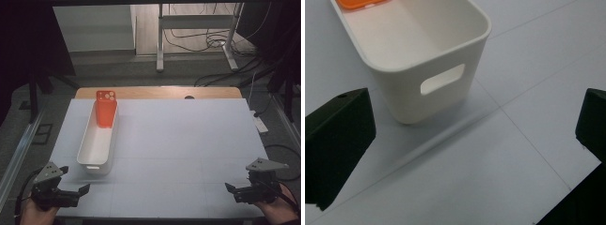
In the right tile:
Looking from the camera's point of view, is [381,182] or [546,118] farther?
[546,118]

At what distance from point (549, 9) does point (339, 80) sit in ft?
1.06

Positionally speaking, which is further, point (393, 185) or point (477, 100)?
point (477, 100)

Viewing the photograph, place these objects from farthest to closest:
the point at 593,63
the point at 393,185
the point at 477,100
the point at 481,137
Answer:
the point at 593,63, the point at 477,100, the point at 481,137, the point at 393,185

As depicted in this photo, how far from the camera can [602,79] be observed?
25.9 centimetres

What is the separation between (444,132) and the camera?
0.21 meters

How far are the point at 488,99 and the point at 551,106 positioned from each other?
0.08 m

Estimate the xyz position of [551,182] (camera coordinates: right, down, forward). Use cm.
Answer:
(9.1, 6.7, 19.1)

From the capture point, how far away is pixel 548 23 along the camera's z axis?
1.002 ft

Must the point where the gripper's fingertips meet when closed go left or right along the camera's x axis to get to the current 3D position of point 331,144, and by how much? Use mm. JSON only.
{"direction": "left", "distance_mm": 47}

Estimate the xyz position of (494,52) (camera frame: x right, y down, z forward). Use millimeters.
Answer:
(52, -79, 268)

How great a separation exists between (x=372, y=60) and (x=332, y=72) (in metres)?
0.04

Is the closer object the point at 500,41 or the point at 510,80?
the point at 510,80

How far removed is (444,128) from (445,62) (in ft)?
0.28

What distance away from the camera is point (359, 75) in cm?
23.5

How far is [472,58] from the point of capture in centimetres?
16.1

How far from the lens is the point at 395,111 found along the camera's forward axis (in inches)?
7.05

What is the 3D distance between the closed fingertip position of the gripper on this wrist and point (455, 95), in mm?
97

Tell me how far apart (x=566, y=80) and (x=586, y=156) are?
9.9 centimetres

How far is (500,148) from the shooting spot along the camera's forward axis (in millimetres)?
205

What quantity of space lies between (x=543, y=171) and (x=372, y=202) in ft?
0.52

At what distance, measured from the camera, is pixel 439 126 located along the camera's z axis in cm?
21.1

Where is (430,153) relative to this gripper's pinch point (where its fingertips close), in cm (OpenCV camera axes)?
(-3.2, 4.4, 9.0)

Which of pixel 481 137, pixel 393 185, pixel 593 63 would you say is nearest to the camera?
pixel 393 185

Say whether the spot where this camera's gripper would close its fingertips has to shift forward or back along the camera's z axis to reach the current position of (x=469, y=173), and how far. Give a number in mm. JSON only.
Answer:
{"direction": "forward", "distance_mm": 83}

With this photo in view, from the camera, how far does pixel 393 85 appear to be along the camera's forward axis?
14.0cm

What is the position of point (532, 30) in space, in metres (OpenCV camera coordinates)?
(0.113, -0.121, 0.295)
